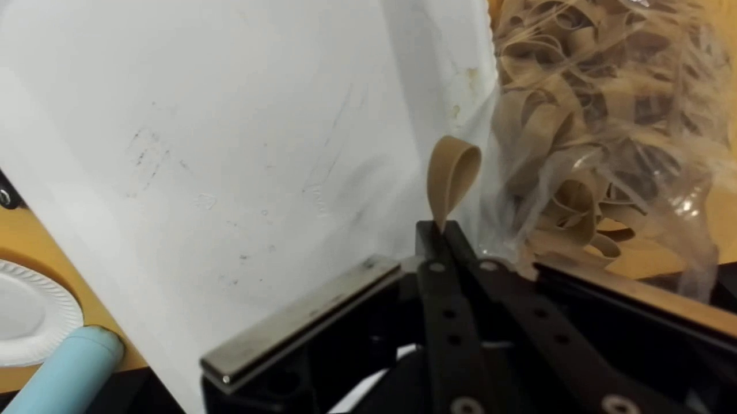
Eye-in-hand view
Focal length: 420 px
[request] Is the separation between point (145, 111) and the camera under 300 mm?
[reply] Yes
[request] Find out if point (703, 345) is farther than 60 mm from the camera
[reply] Yes
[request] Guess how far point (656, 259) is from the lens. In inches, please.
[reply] 16.3 in
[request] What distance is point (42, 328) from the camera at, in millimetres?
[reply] 523 mm
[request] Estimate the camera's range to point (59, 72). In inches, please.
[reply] 8.3 in
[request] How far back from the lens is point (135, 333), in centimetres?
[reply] 29.9 cm
